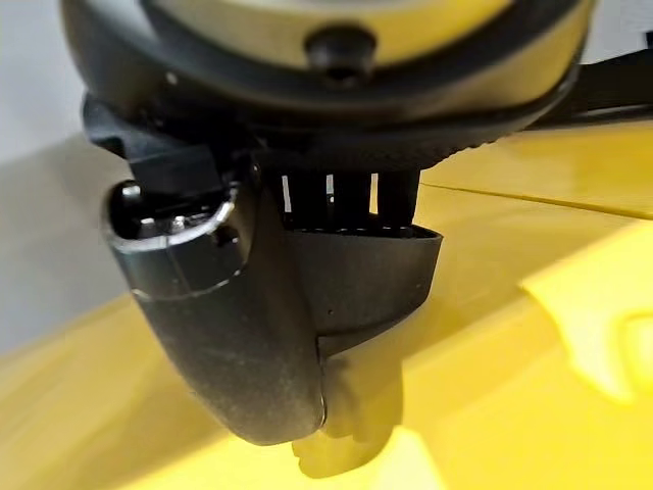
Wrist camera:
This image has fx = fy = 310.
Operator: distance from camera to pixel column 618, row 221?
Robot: ~14.0 centimetres.
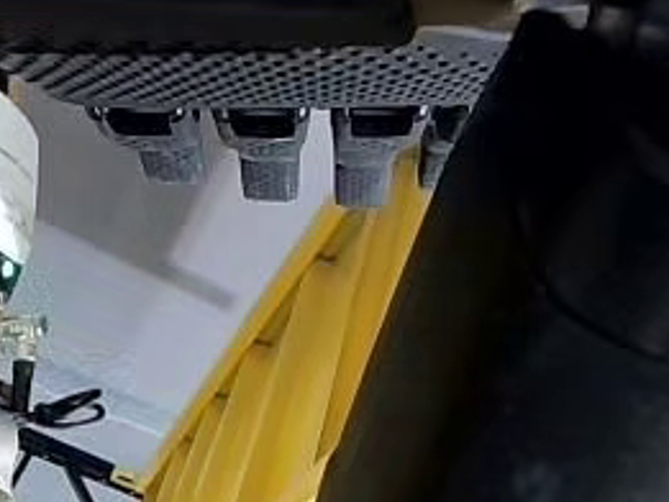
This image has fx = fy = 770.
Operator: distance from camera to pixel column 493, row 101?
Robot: ~6.6 centimetres.
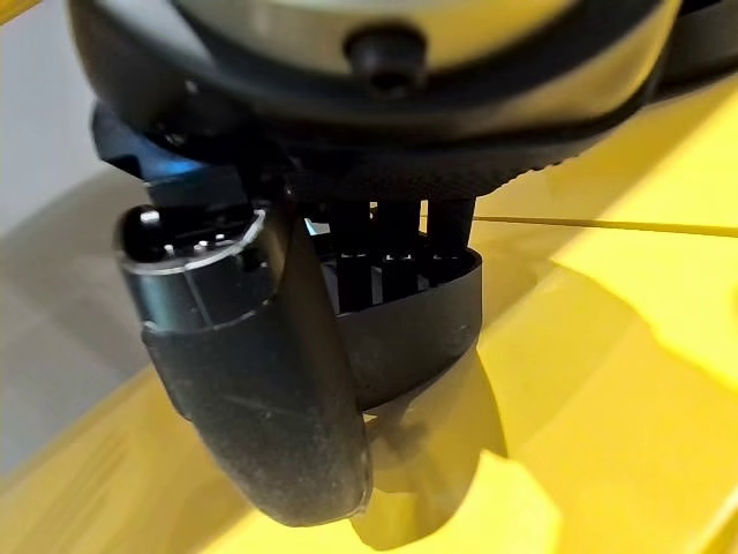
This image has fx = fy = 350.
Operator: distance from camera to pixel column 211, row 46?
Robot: ~4.3 centimetres.
